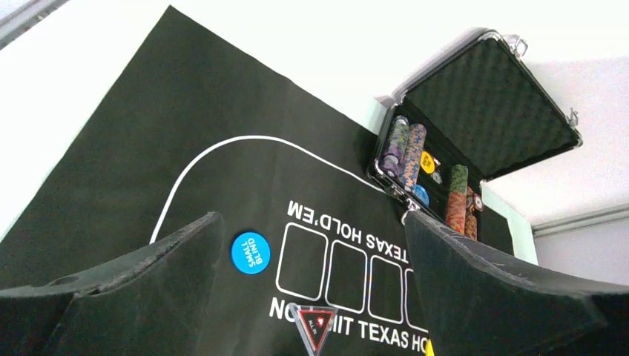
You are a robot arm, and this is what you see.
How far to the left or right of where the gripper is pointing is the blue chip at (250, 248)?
Roughly 7.9 cm left for the blue chip at (250, 248).
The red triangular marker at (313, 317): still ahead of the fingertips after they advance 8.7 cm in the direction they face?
Nope.
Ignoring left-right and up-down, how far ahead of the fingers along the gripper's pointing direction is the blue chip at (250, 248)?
10.2 cm.
